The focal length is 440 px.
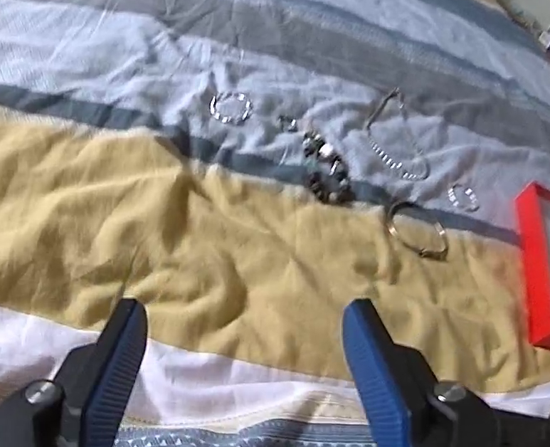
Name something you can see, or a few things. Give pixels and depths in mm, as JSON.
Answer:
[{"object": "bed", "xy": [39, 13], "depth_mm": 416}]

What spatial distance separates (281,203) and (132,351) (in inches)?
10.75

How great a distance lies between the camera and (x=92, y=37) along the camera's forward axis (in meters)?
0.414

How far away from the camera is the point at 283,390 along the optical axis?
0.819 feet

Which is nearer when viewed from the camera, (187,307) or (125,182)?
(187,307)

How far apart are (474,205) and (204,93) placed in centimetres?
32.2

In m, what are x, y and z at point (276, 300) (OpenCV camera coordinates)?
(0.001, 0.053, 0.295)

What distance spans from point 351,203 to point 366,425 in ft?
0.684

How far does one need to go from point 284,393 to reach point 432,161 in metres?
0.346

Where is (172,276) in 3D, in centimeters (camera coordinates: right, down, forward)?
(-6.8, 3.6, 28.4)

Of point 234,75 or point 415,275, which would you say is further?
point 234,75

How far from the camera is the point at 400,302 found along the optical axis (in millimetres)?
327

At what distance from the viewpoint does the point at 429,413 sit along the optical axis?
2.97 inches

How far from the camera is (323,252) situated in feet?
1.116

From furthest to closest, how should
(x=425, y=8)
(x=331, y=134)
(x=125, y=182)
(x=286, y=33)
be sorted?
(x=425, y=8) → (x=286, y=33) → (x=331, y=134) → (x=125, y=182)

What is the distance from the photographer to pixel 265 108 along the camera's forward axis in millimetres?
432

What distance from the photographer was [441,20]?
2.904 feet

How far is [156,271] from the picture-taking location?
28.3 cm
